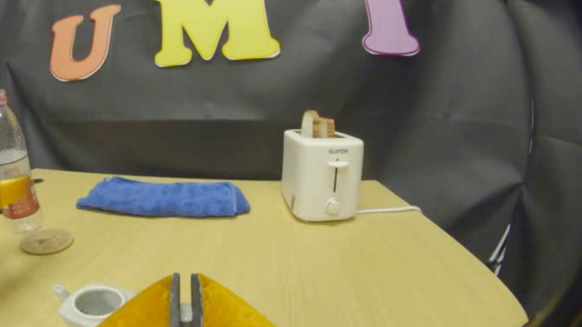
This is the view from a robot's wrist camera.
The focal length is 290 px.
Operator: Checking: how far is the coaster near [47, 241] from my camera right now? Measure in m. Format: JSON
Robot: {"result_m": 0.288}
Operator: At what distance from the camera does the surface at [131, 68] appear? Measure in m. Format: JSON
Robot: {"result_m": 0.648}
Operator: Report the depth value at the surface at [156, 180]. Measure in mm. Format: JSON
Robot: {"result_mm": 666}
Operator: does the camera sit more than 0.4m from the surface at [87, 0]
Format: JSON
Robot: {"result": true}
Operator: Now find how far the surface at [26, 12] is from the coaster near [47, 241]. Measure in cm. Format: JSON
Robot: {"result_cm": 113.2}
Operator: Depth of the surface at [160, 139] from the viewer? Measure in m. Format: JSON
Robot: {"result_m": 0.684}
